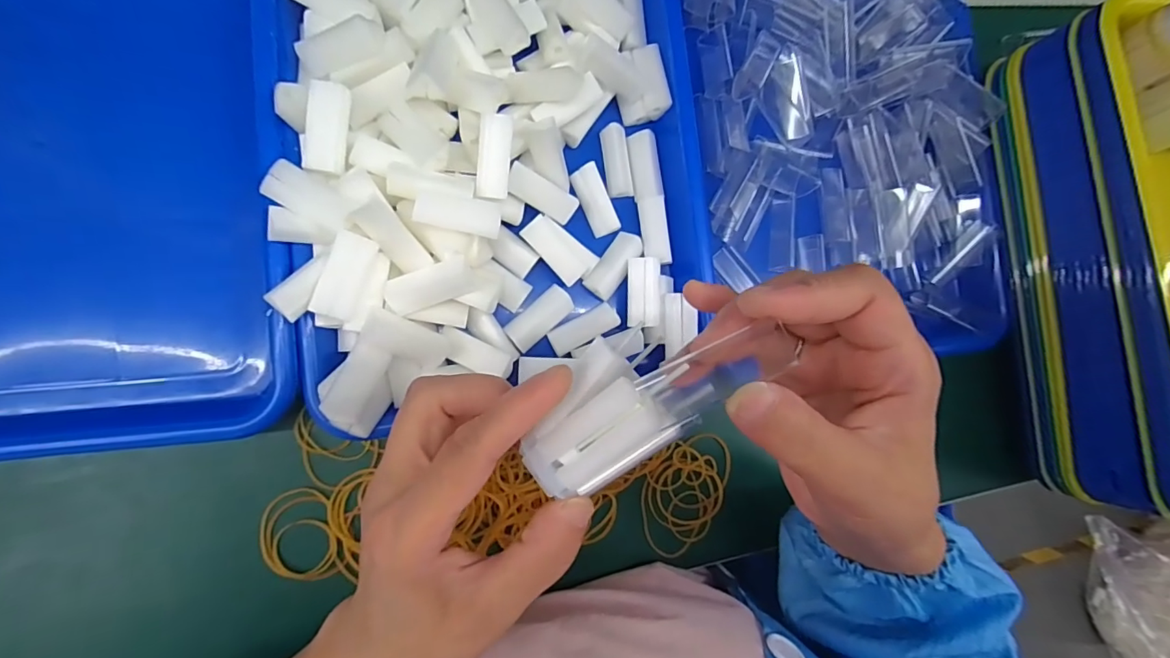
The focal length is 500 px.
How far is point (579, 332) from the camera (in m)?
0.32
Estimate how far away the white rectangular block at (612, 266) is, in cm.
32.5
